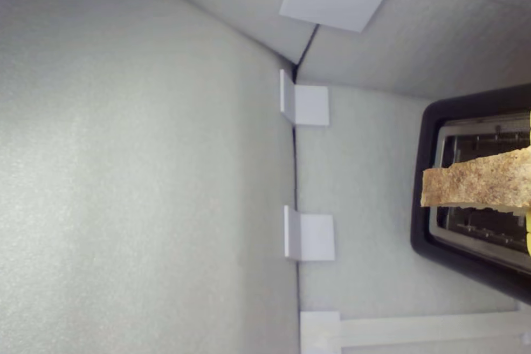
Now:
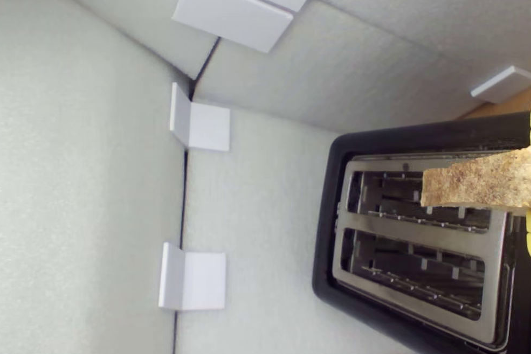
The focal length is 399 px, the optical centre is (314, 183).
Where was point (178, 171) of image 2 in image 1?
[289, 145]
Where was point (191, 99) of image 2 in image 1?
[294, 82]
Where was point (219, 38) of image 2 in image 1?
[317, 25]
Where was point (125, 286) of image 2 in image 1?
[261, 239]
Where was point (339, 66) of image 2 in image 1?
[429, 35]
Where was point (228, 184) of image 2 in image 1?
[330, 154]
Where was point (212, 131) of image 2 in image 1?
[314, 109]
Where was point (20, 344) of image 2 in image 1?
[196, 278]
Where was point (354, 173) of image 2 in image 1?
[447, 138]
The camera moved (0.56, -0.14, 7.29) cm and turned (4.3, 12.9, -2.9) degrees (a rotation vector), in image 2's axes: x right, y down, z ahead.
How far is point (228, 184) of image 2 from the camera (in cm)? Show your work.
Same point in image 1: (330, 154)
Lens distortion: small
Corrected for the turn = (330, 154) rotated by (-4.3, -12.9, 2.9) degrees = (240, 182)
Disparity in x = 240 - 228 = 12 px
Pixels from centre = 240 - 314 = -74 px
Depth = (focal length * move right - pixels from centre * move ahead) / disparity = (399 * 0.56 - (-74) * 7.29) / 12 = (223.44 - (-539.46)) / 12 = 762.9 / 12 = 63.6 cm
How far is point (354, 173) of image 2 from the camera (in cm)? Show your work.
Same point in image 1: (447, 138)
Lens distortion: small
Corrected for the turn = (447, 138) rotated by (-4.3, -12.9, 2.9) degrees = (353, 174)
Disparity in x = 353 - 354 = -1 px, too small to triangulate
Estimated depth ≈ 53.4 cm
